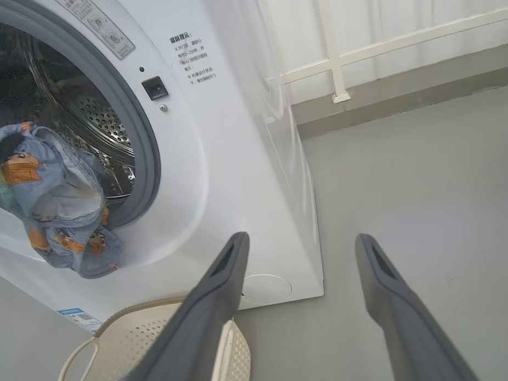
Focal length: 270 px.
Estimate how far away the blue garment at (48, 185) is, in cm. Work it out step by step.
True span ≈ 19.6 cm
Edge pixels: (31, 122), (72, 270)
Span in the image = sqrt((72 - 31)^2 + (270 - 122)^2) = 154 px
Distance from the camera = focal length * true span / span in the image = 270 * 19.6 / 154 = 34.4 cm
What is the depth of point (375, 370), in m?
0.41
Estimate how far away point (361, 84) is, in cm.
113.7
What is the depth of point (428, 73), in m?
1.04
